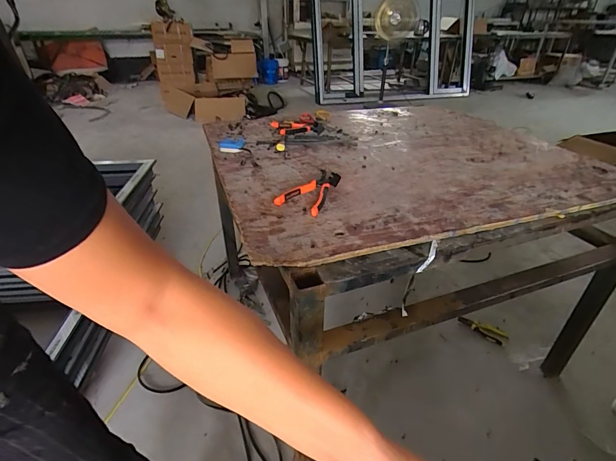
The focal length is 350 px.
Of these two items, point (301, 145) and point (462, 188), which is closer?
point (462, 188)

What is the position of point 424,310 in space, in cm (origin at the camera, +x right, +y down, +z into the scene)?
(24.4, 16.9, 72.8)

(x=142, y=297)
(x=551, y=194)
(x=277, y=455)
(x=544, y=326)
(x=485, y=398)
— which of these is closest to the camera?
(x=142, y=297)

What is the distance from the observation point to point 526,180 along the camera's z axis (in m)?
0.850

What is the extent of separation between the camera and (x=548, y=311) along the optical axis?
1374 millimetres

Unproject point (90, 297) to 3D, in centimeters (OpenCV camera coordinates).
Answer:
(-15.7, 4.9, 25.0)

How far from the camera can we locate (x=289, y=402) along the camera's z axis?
0.293m

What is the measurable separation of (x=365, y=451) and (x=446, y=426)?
1095 millimetres

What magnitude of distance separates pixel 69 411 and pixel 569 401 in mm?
1381

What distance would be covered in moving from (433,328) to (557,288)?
533mm

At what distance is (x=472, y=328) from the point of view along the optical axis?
4.622 feet

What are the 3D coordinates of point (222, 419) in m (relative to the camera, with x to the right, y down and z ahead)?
(-0.270, 0.595, 1.091)

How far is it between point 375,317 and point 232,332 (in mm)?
474

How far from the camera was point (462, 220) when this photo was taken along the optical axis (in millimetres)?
690

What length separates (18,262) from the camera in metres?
0.208

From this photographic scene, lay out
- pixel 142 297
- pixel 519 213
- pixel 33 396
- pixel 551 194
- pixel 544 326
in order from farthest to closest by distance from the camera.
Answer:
pixel 544 326 > pixel 551 194 > pixel 519 213 > pixel 33 396 > pixel 142 297

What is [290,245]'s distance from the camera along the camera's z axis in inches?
24.13

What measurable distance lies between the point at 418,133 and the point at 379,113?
255 mm

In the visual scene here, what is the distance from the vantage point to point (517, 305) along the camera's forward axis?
142.5 cm

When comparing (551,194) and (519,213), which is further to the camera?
(551,194)

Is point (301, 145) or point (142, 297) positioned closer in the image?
point (142, 297)

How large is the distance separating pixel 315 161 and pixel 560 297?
1.167 meters

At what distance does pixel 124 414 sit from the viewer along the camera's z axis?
107.5 cm
